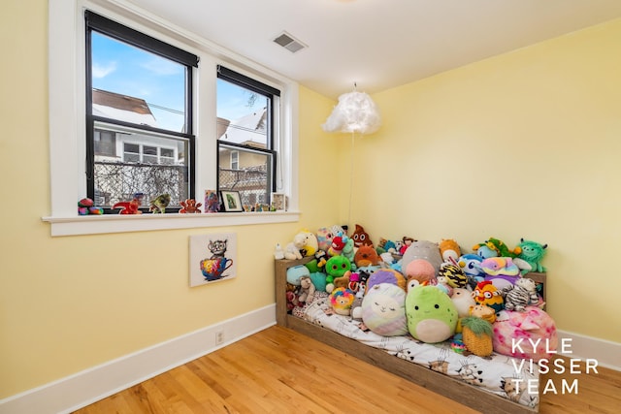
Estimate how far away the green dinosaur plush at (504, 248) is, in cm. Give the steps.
Edges: (485, 242), (520, 254)
Actual span ≈ 31.9 cm
Apparent span = sqrt((520 - 485)^2 + (254 - 242)^2) = 37 px
Focal length ≈ 270 px
Distance from the camera = focal length * actual span / apparent span = 270 * 31.9 / 37 = 232.8 cm
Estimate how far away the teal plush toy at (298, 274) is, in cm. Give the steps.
Edges: (286, 275), (310, 275)
Actual span ≈ 22.8 cm
Apparent span = 310 - 286 = 24 px
Distance from the camera = focal length * actual span / apparent span = 270 * 22.8 / 24 = 256.5 cm
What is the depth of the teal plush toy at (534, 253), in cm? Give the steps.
Edges: (532, 240), (532, 271)
Actual span ≈ 24.8 cm
Apparent span = 271 - 240 = 31 px
Distance from the camera = focal length * actual span / apparent span = 270 * 24.8 / 31 = 216.0 cm
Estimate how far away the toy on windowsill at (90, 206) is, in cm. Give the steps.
Edges: (78, 209), (103, 209)
Actual span ≈ 15.4 cm
Apparent span = 103 - 78 = 25 px
Distance from the camera = focal length * actual span / apparent span = 270 * 15.4 / 25 = 166.3 cm
